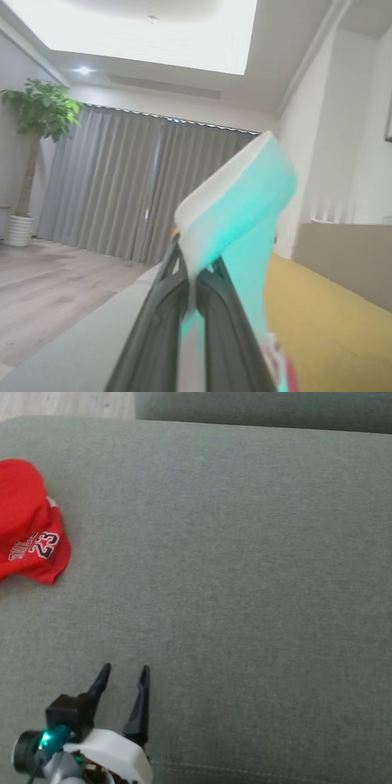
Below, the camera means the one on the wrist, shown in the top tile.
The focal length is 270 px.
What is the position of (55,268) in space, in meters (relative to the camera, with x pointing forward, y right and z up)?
(2.586, -1.397, -0.718)

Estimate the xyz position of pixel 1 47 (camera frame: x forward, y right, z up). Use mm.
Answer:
(2778, -2015, 1535)

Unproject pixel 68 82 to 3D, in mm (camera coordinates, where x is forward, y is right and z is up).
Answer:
(3961, -1844, 1643)

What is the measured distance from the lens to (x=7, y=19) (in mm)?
2763

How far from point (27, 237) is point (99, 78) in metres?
2.350

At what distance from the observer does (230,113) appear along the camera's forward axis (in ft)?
12.230

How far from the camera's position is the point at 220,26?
7.999 ft

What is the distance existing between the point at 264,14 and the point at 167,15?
87.5 centimetres

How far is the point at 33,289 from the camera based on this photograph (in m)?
1.929

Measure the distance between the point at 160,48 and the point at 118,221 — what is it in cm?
221.5

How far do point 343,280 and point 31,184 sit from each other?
135.79 inches

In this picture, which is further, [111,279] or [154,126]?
[154,126]

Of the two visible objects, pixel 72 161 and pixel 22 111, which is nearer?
pixel 22 111

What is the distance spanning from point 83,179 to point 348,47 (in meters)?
3.423

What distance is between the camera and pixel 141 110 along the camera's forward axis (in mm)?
3837

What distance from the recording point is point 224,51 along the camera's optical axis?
2.741m

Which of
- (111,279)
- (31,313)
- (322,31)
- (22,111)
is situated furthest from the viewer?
(22,111)

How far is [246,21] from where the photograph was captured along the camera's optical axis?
2312 millimetres

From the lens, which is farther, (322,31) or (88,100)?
(88,100)

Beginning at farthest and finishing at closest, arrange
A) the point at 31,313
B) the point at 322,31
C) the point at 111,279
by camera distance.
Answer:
the point at 111,279 > the point at 322,31 > the point at 31,313

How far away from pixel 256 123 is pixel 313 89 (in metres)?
1.665

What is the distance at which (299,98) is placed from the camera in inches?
98.43

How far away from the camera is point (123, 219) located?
3776 millimetres
